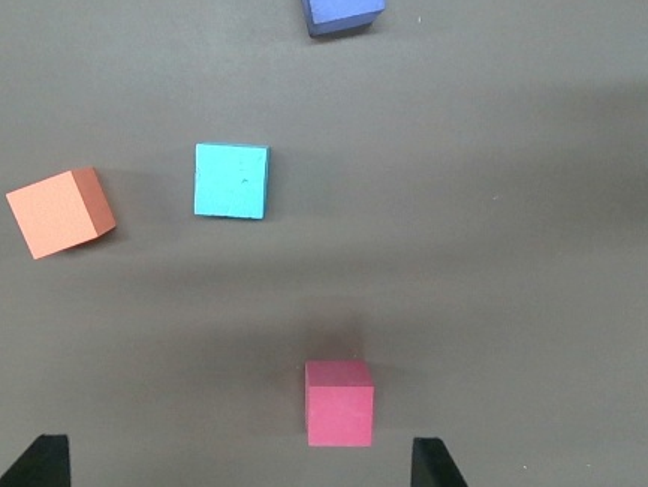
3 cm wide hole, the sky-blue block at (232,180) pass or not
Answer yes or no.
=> no
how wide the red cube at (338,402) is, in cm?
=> Close to 6.0 cm.
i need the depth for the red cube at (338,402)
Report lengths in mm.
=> Maybe 519 mm.
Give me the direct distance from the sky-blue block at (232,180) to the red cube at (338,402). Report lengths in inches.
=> I get 8.6 in.
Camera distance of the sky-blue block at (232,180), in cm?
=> Roughly 48.2 cm.
